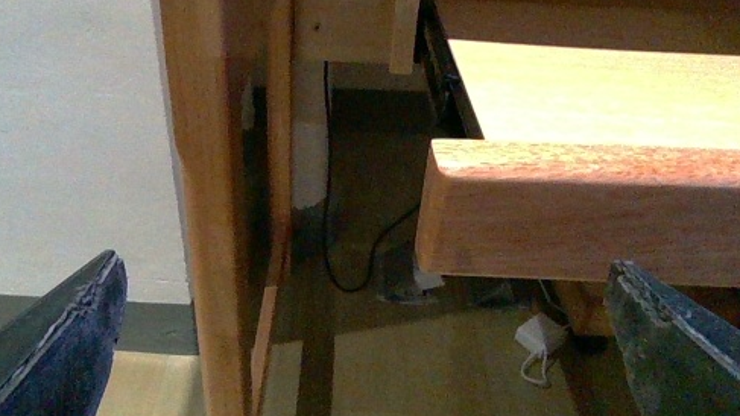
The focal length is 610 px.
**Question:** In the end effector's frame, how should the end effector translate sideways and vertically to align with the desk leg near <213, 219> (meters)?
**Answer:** The gripper should go 0.077 m left and 0.187 m down.

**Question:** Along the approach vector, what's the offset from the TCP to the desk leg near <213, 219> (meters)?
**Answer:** Looks like 0.271 m.

